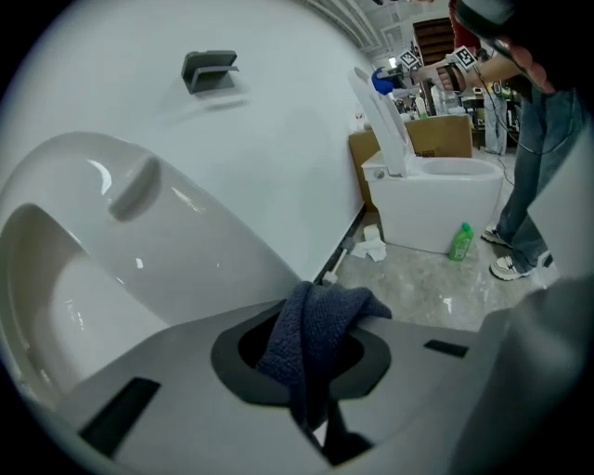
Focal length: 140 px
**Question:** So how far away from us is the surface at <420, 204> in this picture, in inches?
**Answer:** 19.9 inches

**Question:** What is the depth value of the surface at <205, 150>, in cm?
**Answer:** 32.5 centimetres

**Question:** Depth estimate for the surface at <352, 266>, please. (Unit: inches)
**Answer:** 30.8 inches

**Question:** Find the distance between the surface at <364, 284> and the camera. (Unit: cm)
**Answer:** 66.1 centimetres

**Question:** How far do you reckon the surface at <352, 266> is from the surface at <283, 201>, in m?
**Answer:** 0.554 metres

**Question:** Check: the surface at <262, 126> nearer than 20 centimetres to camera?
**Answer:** No

